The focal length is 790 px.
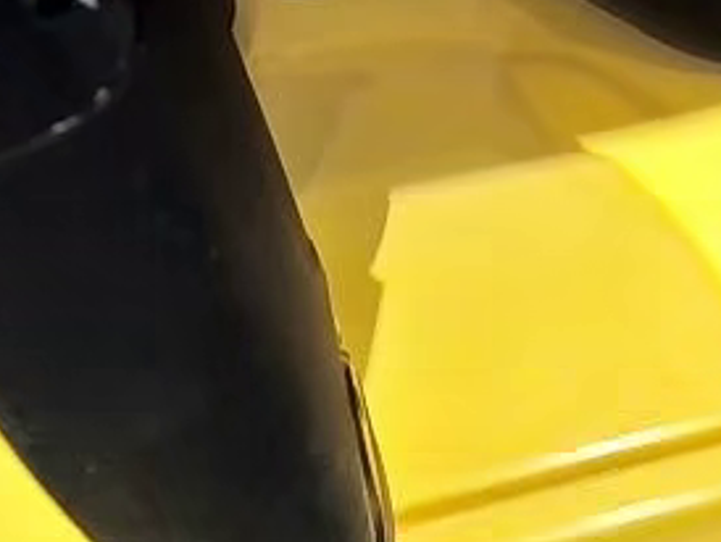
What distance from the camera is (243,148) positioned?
2.57 inches

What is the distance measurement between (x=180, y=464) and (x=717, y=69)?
0.765ft

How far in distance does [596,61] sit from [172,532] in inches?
9.01

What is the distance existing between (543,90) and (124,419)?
211 mm

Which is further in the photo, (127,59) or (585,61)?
(585,61)

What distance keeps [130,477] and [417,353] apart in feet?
0.33

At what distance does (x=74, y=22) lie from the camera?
0.05 metres

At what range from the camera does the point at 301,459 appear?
0.08 m

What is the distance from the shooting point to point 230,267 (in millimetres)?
67

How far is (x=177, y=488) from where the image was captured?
0.08 m

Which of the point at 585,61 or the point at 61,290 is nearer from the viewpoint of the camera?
the point at 61,290

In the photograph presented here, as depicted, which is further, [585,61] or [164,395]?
[585,61]

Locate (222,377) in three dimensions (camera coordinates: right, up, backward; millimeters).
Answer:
(-12, -9, -71)

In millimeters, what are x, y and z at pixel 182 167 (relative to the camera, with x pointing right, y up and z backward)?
(-14, 8, -60)

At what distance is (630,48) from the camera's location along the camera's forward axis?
0.27 metres

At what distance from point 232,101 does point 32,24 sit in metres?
0.02

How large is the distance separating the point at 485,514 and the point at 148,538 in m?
0.08

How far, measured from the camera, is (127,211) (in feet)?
0.19

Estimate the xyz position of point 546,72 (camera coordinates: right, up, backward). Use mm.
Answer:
(61, 66, -262)

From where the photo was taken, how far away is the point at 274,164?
0.07 m

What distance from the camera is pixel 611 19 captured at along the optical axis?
0.954ft
